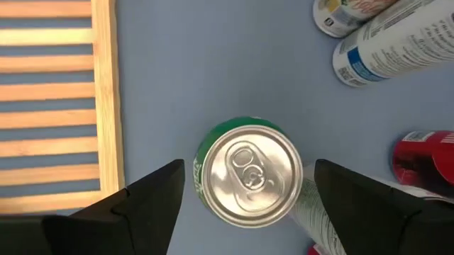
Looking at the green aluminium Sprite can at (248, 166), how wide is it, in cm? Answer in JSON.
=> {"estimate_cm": 5.7}
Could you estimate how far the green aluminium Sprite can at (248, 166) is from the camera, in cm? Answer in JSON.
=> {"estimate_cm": 12.5}
